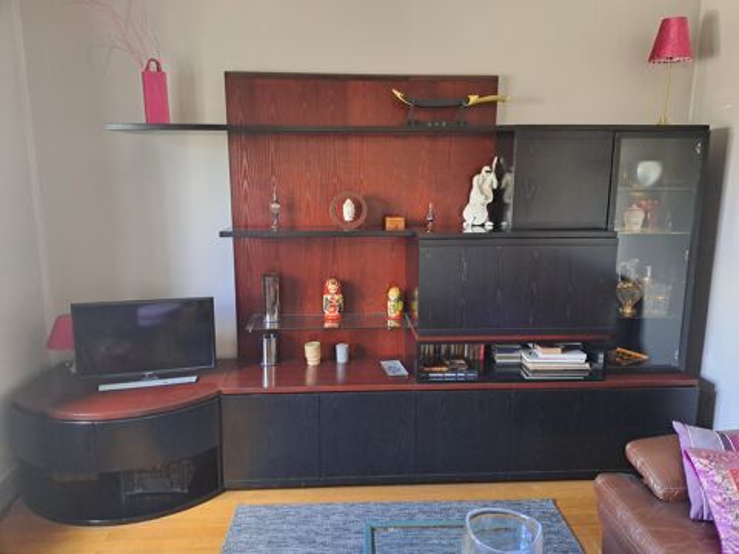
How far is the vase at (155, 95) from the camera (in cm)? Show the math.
Endpoints: (152, 58), (157, 124)
True size ≈ 36.6 cm
Size in the image = √((157 - 152)² + (124 - 58)²) = 66 px
Focal length ≈ 530 px
Distance = focal length · true size / size in the image = 530 · 36.6 / 66 = 293.9 cm
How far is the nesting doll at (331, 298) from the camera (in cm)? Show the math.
Endpoints: (332, 277), (332, 322)
True size ≈ 26.1 cm
Size in the image = 322 - 277 = 45 px
Distance = focal length · true size / size in the image = 530 · 26.1 / 45 = 307.4 cm
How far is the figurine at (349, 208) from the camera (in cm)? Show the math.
Endpoints: (348, 198), (348, 222)
True size ≈ 13.6 cm
Size in the image = 222 - 198 = 24 px
Distance = focal length · true size / size in the image = 530 · 13.6 / 24 = 300.3 cm
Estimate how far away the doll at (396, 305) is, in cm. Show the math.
Endpoints: (395, 286), (394, 320)
True size ≈ 20.0 cm
Size in the image = √((395 - 394)² + (320 - 286)²) = 34 px
Distance = focal length · true size / size in the image = 530 · 20.0 / 34 = 311.8 cm
